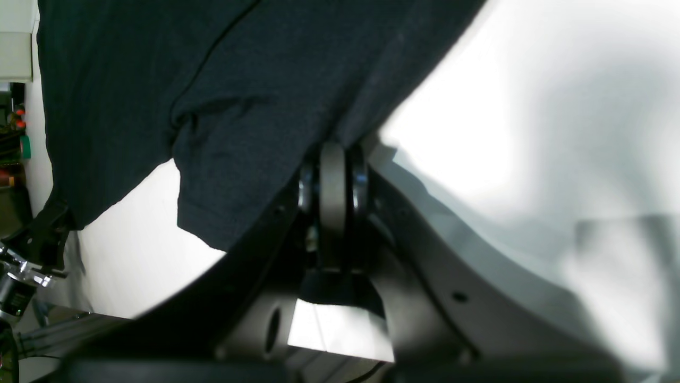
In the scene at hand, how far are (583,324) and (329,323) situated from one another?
0.094 meters

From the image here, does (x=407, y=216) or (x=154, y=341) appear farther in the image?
(x=407, y=216)

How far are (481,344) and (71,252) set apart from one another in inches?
23.57

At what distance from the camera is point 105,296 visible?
36.9 centimetres

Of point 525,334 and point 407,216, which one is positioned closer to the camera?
point 525,334

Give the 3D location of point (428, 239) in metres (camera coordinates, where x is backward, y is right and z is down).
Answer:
(-0.073, 0.022, 0.012)

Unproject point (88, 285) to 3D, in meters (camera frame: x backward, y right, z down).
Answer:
(-0.414, -0.362, 0.135)

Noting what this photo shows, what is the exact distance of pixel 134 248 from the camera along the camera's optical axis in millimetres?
282

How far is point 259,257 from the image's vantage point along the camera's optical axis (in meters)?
0.069

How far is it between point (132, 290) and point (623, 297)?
37.9cm

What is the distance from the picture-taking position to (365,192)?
0.091 meters

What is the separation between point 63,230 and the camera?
1.296 feet

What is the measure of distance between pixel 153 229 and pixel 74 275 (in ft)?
1.171

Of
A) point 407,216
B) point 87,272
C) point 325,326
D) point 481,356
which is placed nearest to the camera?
point 481,356

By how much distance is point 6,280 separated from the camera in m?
0.369

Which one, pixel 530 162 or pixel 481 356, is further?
pixel 530 162

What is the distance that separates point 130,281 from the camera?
0.989ft

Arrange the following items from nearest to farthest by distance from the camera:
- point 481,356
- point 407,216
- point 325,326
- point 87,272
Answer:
point 481,356, point 407,216, point 325,326, point 87,272

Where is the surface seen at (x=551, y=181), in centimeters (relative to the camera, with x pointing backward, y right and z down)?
(-8.2, 5.9, -0.3)

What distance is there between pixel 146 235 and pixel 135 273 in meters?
0.060

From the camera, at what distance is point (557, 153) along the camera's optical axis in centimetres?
8.0

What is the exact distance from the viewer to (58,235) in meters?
0.389
